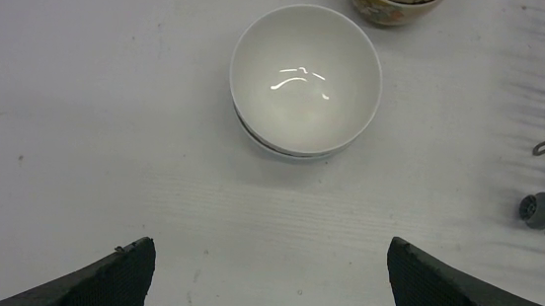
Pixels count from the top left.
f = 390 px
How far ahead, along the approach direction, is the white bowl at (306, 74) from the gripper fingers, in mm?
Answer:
250 mm
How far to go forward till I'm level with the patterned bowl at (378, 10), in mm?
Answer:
298 mm
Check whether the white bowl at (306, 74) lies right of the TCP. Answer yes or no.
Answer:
yes
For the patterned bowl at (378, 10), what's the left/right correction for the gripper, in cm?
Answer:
right 9.7 cm
